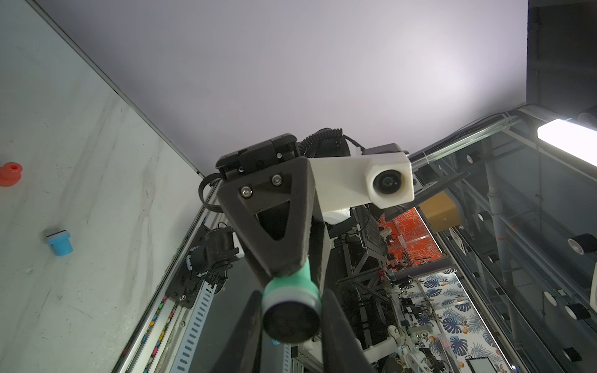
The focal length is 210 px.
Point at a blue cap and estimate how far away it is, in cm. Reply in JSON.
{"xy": [57, 240], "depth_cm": 33.4}
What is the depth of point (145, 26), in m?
0.529
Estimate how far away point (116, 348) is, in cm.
35.9
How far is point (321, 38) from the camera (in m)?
0.527
